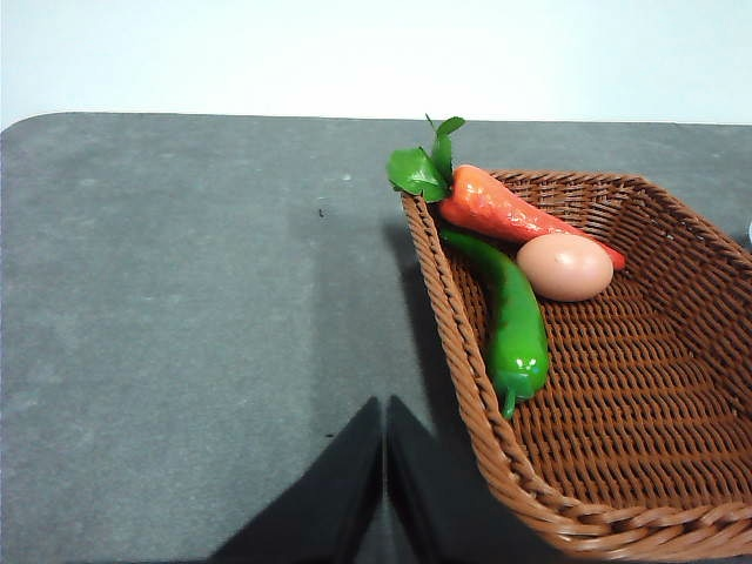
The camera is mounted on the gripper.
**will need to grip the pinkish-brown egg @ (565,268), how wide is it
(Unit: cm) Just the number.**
5.9

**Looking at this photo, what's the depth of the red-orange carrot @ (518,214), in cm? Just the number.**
36.1

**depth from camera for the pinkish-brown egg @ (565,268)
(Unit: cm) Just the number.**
33.0

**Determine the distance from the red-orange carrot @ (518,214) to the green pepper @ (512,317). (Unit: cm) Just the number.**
10.4

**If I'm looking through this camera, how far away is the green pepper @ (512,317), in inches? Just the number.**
11.2

